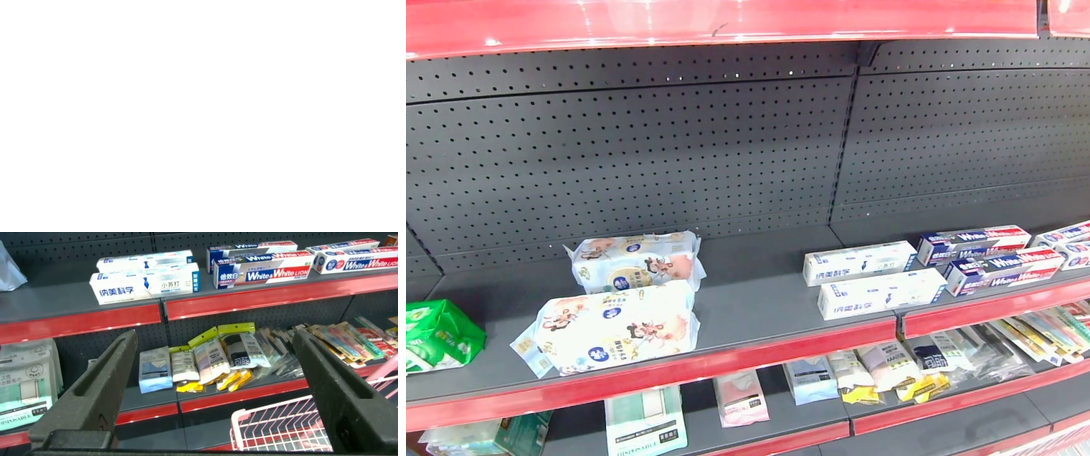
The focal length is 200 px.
how far between the shelf seen at (62, 328) and point (364, 315)
In cm, please.
~128.2cm
i need the depth for the shelf seen at (62, 328)
In cm, please.
Roughly 41.7cm from the viewpoint.
Assess if point (41, 377) is at a larger distance from the camera than point (322, 303). Answer yes or no.
no
What's the camera depth reading for point (203, 337)? In cm, please.
It's roughly 84.2cm from the lens.
Depth ordering question: point (29, 360) in front of point (364, 315) relative to the camera? Answer yes or no.
yes
